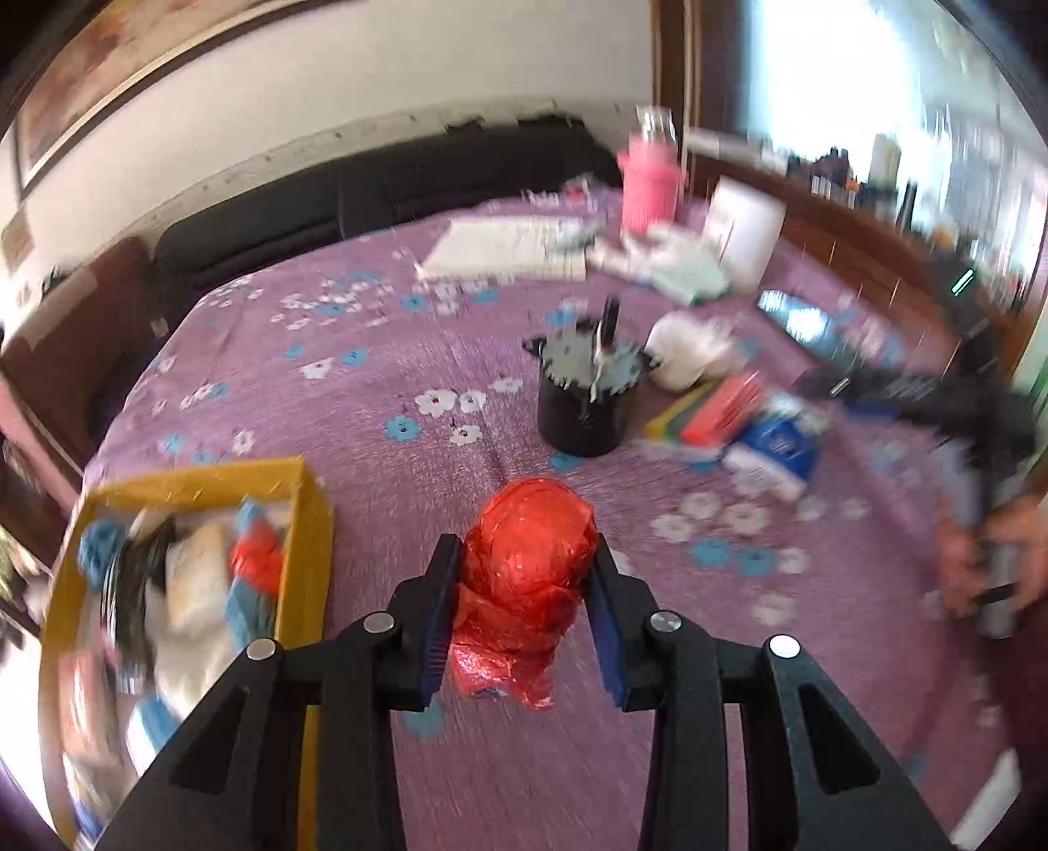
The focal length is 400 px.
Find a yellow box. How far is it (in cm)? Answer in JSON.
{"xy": [281, 480], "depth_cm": 19.1}
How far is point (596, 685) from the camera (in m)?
0.150
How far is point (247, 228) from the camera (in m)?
1.046
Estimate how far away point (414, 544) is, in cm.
20.3
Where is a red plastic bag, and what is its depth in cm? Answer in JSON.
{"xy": [529, 548], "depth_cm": 9.2}
